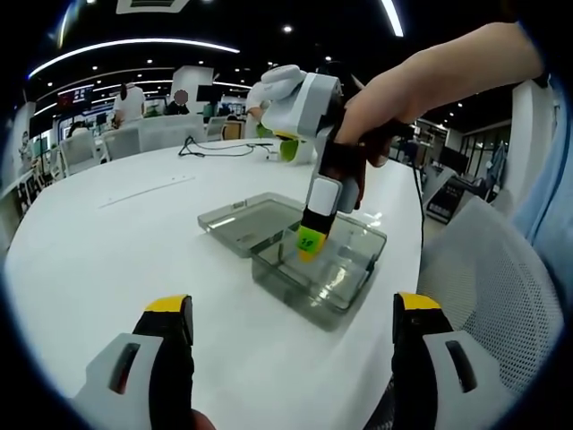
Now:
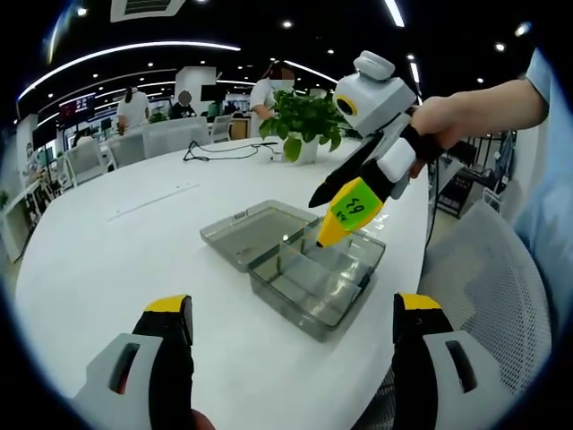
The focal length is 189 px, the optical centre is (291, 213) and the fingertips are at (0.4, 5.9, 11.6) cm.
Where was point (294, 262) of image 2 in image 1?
[296, 251]
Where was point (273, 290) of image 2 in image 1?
[279, 274]
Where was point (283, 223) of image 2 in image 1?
[282, 214]
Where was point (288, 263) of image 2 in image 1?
[290, 252]
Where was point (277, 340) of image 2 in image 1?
[280, 329]
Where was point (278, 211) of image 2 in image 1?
[277, 203]
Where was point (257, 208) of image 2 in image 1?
[256, 199]
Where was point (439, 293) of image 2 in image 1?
[438, 289]
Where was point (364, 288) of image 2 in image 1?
[370, 274]
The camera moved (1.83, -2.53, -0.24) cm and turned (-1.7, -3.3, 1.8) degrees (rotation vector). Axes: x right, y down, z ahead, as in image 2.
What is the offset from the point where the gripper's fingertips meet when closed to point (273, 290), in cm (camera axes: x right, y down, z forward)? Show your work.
Same point in image 1: (279, 274)
Lens distortion: too large to triangulate
Estimated depth ≈ 17.9 cm
Right of the camera ≈ -1.8 cm
Down from the camera ≈ 7.8 cm
Offset = (right, down, depth) − fingertips = (-1.8, 7.8, 17.9) − (0.4, 5.9, 11.6) = (-2.2, 1.9, 6.3) cm
Between the fingers? no
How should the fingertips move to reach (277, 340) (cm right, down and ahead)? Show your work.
Same point in image 1: (280, 329)
Lens distortion: too large to triangulate
Estimated depth ≈ 16.7 cm
Right of the camera ≈ -1.5 cm
Down from the camera ≈ 13.5 cm
Offset = (right, down, depth) − fingertips = (-1.5, 13.5, 16.7) − (0.4, 5.9, 11.6) = (-1.9, 7.6, 5.1) cm
Between the fingers? no
